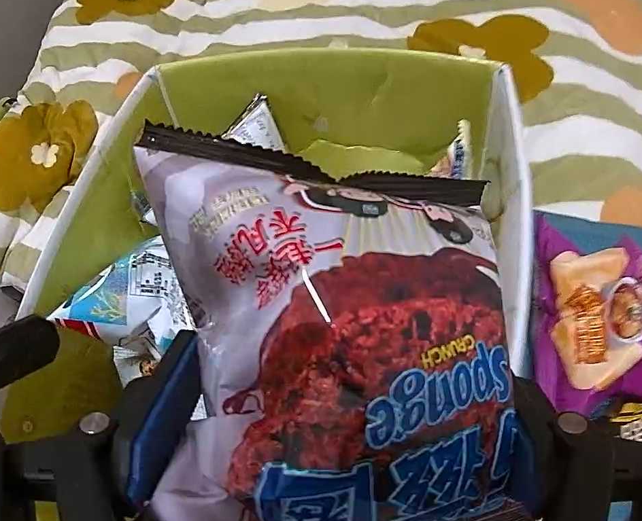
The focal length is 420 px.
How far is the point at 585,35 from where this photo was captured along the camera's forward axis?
546 millimetres

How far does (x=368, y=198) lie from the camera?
0.311 ft

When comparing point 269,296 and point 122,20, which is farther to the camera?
point 122,20

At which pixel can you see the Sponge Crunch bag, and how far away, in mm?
[329,352], 74 mm

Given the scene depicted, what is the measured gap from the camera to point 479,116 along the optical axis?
0.240 meters

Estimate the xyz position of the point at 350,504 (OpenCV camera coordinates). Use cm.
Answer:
(0.5, 4.6, 6.9)

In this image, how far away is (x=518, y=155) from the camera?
181 mm

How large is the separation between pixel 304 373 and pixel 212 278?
1.32 inches

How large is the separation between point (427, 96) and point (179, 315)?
0.645ft

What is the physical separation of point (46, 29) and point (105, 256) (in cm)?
110.1

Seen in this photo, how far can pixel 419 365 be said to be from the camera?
0.076 m

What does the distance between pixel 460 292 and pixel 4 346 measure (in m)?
0.138

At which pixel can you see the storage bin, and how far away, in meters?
(516, 189), 0.181 meters

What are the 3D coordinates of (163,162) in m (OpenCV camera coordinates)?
(-0.040, -0.024, 0.098)

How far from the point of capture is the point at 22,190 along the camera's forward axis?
0.666 m

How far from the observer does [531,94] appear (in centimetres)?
51.7

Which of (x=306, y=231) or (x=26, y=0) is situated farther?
(x=26, y=0)

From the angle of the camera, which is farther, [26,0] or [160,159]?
[26,0]

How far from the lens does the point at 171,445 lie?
0.079 m
